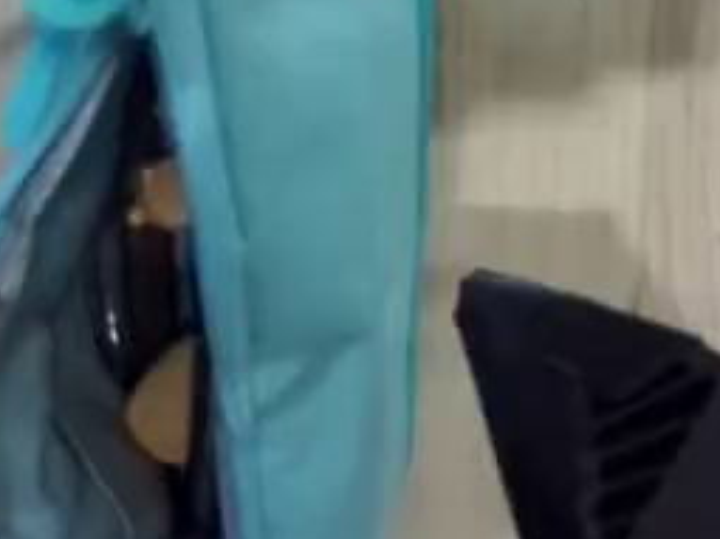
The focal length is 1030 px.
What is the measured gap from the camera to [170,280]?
26.5 cm

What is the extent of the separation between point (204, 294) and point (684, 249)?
0.159 meters

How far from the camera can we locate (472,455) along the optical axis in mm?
314

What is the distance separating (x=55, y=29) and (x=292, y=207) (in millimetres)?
57

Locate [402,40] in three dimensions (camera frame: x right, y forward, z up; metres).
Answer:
(0.009, 0.231, 0.051)

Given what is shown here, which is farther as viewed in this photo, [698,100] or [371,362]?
[698,100]

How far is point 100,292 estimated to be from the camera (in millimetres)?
255

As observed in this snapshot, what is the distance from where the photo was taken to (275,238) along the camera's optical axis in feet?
0.654

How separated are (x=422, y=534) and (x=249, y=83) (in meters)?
0.180

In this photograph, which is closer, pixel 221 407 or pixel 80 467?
pixel 221 407

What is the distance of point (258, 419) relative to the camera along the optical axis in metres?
0.214

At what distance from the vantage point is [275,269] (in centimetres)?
20.2

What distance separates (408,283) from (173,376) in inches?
2.71

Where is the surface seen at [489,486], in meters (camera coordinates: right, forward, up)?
(0.037, 0.317, -0.064)

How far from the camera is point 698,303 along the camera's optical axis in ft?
0.999

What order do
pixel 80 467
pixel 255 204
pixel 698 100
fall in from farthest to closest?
pixel 698 100
pixel 80 467
pixel 255 204

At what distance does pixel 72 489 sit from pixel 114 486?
1.5cm

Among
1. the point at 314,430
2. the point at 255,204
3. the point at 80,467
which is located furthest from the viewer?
the point at 80,467

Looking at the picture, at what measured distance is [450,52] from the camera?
28.0cm

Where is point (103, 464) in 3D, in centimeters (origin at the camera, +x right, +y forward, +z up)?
(-6.5, 25.6, -4.9)

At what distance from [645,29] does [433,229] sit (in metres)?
0.076

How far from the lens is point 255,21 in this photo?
0.186 metres
